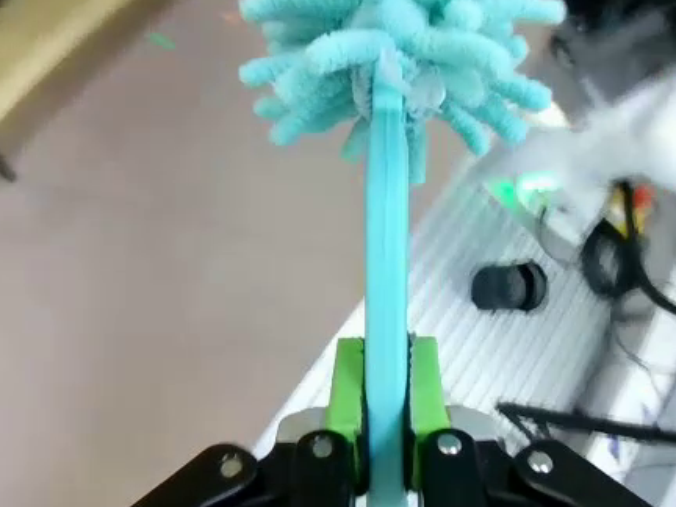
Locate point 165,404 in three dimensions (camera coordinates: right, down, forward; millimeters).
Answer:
(-183, 161, 571)

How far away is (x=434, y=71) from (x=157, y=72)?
53.6cm

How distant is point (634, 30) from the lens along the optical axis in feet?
5.399

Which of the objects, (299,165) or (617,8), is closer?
(299,165)

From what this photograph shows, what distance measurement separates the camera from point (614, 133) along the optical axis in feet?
2.463

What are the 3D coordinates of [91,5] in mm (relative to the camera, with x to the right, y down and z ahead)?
(-207, -203, 410)

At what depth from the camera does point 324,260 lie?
653mm

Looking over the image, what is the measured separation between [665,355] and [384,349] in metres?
1.024

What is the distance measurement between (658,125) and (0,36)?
726 mm

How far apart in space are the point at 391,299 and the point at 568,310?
95.8 centimetres

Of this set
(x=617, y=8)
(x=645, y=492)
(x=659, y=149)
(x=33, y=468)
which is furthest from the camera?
(x=617, y=8)

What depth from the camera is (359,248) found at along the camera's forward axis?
26.36 inches

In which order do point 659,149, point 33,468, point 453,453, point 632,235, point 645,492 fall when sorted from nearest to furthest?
1. point 453,453
2. point 33,468
3. point 659,149
4. point 632,235
5. point 645,492

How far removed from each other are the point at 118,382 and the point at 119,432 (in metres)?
0.054

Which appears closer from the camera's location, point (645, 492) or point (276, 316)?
point (276, 316)

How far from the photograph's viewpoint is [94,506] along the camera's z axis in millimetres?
530

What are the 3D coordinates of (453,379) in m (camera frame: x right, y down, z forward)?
(0.181, 0.201, 0.875)

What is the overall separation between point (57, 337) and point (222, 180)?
247mm

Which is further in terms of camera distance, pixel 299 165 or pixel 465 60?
pixel 299 165

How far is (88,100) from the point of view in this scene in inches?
21.94

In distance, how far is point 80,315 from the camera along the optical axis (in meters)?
0.543

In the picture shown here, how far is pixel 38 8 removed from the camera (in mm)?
392

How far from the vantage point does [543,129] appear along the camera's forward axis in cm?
90.9
